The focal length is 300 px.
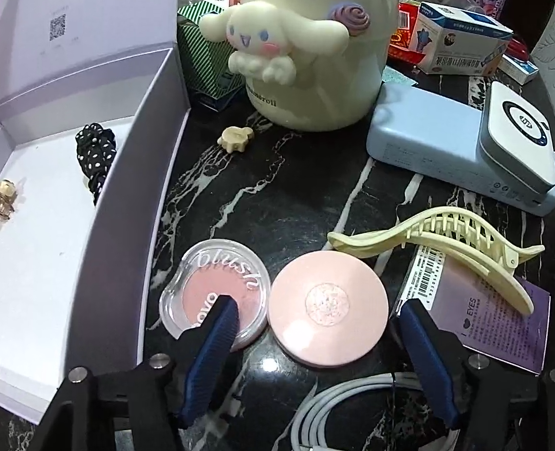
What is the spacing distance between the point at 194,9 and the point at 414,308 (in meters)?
0.223

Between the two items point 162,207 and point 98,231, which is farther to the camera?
point 162,207

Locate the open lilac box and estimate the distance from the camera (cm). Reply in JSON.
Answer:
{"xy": [157, 166], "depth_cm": 16.7}

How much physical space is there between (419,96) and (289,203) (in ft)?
0.405

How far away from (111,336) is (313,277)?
0.091m

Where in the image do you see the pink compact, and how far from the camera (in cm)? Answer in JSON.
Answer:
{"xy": [329, 308], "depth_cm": 11.6}

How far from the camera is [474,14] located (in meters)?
0.214

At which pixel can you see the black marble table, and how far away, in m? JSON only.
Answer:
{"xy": [298, 196], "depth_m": 0.173}

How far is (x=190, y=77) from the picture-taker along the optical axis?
207mm

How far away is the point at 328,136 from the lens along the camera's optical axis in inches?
7.88

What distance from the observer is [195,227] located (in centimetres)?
16.5

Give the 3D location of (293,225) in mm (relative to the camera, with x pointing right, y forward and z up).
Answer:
(9, 163, 0)

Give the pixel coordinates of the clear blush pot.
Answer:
(214, 292)

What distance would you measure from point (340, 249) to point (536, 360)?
12.1 centimetres

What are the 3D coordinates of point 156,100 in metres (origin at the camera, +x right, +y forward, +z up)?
(-0.073, 0.155, 0.073)

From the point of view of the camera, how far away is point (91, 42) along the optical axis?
0.539 feet

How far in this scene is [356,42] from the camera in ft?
0.425

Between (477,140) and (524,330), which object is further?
(477,140)

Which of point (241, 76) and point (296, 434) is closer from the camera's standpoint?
point (296, 434)

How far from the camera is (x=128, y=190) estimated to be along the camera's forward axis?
13.1 cm

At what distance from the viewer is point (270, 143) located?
0.198 m
